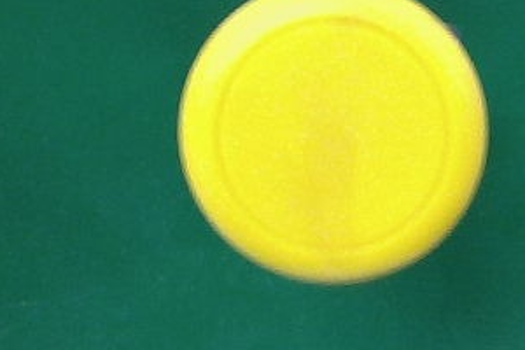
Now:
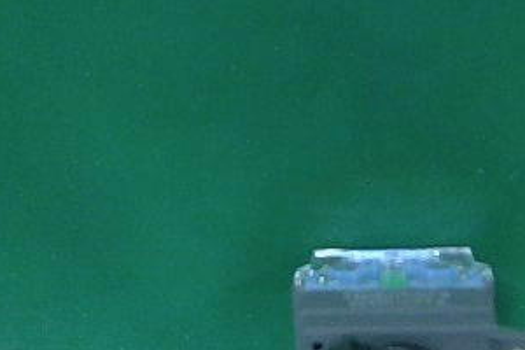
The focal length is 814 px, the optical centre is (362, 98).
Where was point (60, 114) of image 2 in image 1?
[13, 142]
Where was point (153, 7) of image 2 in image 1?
[93, 38]
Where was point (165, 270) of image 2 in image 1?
[121, 281]
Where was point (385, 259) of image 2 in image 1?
hidden
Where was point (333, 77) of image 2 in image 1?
hidden
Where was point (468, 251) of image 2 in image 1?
hidden
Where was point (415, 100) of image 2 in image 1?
hidden
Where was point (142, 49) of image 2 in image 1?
[86, 77]
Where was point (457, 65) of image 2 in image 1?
hidden
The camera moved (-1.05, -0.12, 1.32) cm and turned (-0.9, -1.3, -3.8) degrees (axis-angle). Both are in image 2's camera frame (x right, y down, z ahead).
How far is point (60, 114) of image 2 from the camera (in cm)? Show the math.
Match in image 1: (13, 142)
Lens distortion: small
With the camera's turn undone = (13, 142) rotated by (0.9, 1.3, 3.8) degrees = (33, 106)
Disparity in x = 33 - 60 = -27 px
Pixels from centre = 33 - 362 = -329 px
Depth = (focal length · move right - pixels from centre · move ahead) / disparity = (814 · (-1.05) - (-329) · 1.32) / (-27) = (-854.7 - (-434.28)) / (-27) = -420.42 / (-27) = 15.6 cm
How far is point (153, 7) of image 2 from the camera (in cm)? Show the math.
Match in image 1: (93, 38)
Lens distortion: small
With the camera's turn undone = (93, 38) rotated by (0.9, 1.3, 3.8) degrees = (118, 9)
Disparity in x = 118 - 153 = -35 px
Pixels from centre = 118 - 362 = -244 px
Depth = (focal length · move right - pixels from centre · move ahead) / disparity = (814 · (-1.05) - (-244) · 1.32) / (-35) = (-854.7 - (-322.08)) / (-35) = -532.62 / (-35) = 15.2 cm
